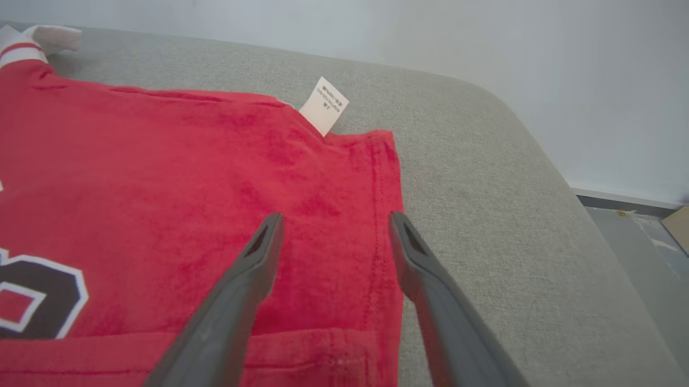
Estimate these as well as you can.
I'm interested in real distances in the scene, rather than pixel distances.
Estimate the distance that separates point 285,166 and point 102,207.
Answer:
~95 mm
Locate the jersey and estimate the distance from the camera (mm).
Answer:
162,162, 153 mm
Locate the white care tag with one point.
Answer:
324,105
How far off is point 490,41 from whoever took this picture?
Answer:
~424 mm
